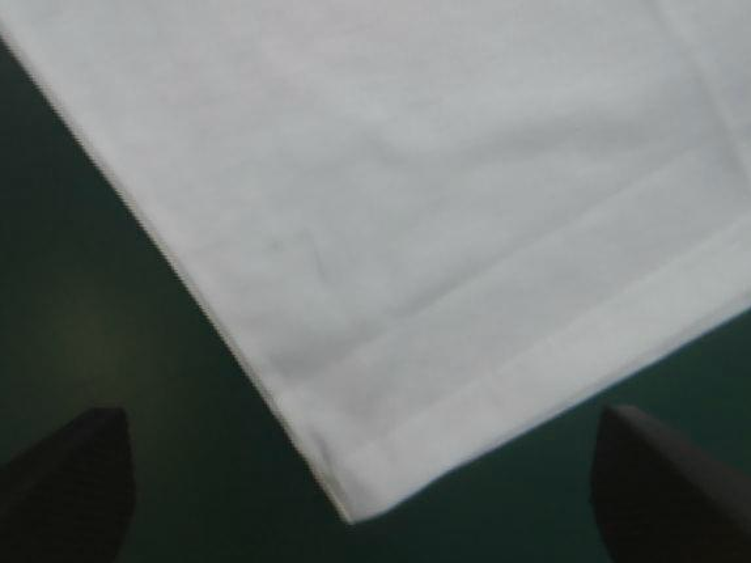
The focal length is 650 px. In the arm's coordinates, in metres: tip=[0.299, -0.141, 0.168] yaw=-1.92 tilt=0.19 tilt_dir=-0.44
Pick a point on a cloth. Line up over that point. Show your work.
Cloth: at (442, 215)
Spot straight below the gripper: (360, 335)
Gap right in the picture: about 0.026 m
Gap up in the picture: about 0.037 m
Picture right, in the arm's axes = (cos(yaw), sin(yaw)) = (cos(-1.92), sin(-1.92)) = (-0.342, -0.940)
Picture up, in the arm's axes = (-sin(yaw), cos(yaw)) = (0.940, -0.342)
Move = gap right * picture right + gap up * picture up = 0.026 * (-0.342, -0.940) + 0.037 * (0.940, -0.342) = (0.026, -0.037) m
Goal = tip + move = (0.299, -0.141) + (0.026, -0.037) = (0.325, -0.178) m
Distance to move = sqrt(0.026^2 + (-0.037)^2) = 0.045 m
Already lined up (within 0.02 m)? 0.045 >= 0.02, so no
